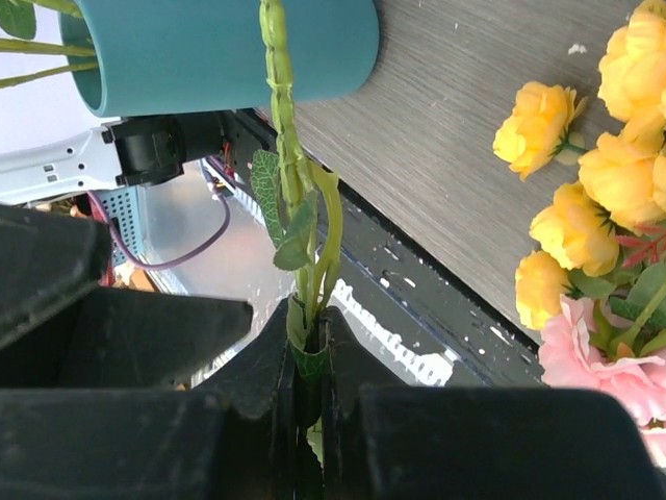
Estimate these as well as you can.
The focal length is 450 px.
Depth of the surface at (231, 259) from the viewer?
704 mm
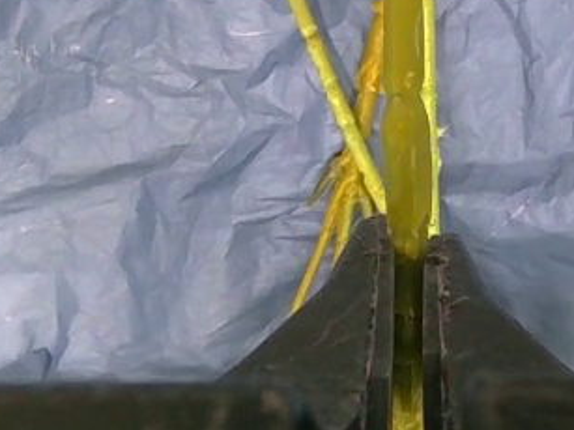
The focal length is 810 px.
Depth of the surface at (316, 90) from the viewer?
236 mm
